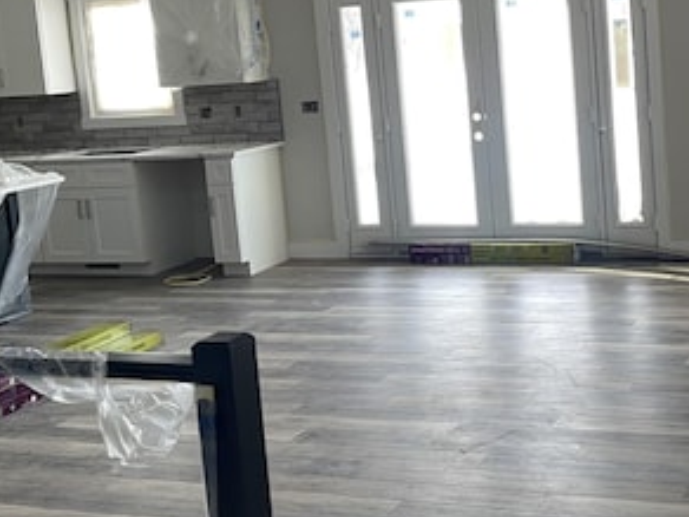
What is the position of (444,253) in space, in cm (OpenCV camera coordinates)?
(70, -3, 753)

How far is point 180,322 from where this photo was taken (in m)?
6.58

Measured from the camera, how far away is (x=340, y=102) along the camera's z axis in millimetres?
7781

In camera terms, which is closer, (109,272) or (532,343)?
(532,343)

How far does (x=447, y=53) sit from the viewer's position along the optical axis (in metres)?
7.36

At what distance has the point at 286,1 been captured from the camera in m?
7.83

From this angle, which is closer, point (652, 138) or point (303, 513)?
point (303, 513)

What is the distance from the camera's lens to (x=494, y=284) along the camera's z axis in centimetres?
675

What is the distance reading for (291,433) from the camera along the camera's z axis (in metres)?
4.49

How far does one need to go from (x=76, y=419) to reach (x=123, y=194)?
315 cm

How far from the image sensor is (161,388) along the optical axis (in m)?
2.24

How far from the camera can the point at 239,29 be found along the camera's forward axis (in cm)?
767

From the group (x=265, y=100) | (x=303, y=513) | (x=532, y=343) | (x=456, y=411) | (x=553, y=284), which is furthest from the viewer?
(x=265, y=100)

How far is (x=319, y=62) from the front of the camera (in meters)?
7.79

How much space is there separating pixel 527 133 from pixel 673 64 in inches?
43.7

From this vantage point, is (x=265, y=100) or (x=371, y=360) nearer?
(x=371, y=360)

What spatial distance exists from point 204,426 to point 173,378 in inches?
3.9

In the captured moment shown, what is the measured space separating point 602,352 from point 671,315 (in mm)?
720

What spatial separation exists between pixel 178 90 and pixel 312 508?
516 cm

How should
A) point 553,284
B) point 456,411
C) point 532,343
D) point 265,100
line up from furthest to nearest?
point 265,100, point 553,284, point 532,343, point 456,411

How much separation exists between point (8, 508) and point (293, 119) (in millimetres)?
4401

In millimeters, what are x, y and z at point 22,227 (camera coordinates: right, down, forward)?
(-1931, -203, 6906)

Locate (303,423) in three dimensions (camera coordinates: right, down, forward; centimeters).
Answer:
(-16, 67, 459)
